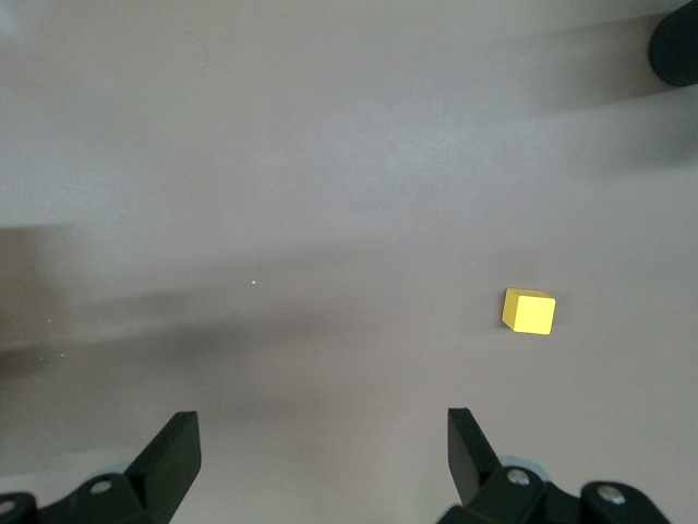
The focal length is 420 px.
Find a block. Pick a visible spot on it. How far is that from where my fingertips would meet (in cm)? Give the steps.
Where the fingertips would meet: pixel (323, 417), depth ≈ 16.4 cm
Block: pixel (529, 308), depth ≈ 55.4 cm
Ahead = object depth - fingertip depth = 55.4 - 16.4 = 39.0 cm
Right of the fingertips ≈ 24.5 cm
Down from the fingertips ≈ -0.1 cm
Total distance = √(ahead² + right² + down²) = √(39.0² + 24.5² + (-0.1)²) = 46.1 cm
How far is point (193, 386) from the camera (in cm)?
63.2
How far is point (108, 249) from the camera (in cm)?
60.1
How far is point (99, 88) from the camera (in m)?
0.567
